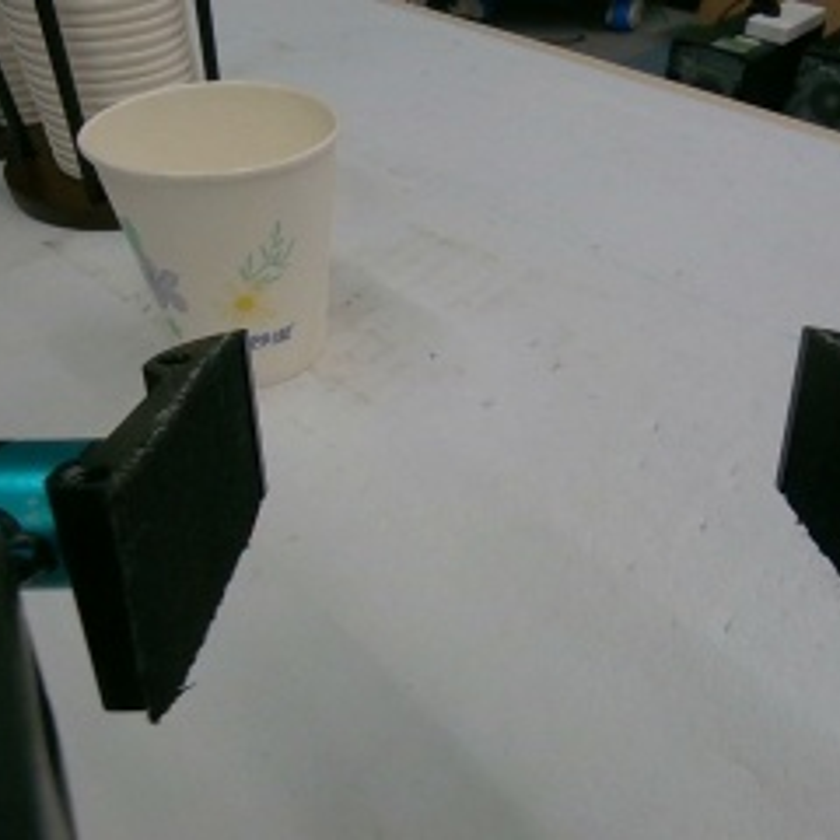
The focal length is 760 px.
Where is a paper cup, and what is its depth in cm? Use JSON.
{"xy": [211, 148], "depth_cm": 25.1}
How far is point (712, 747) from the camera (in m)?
0.17
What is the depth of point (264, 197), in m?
0.21
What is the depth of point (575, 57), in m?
0.53
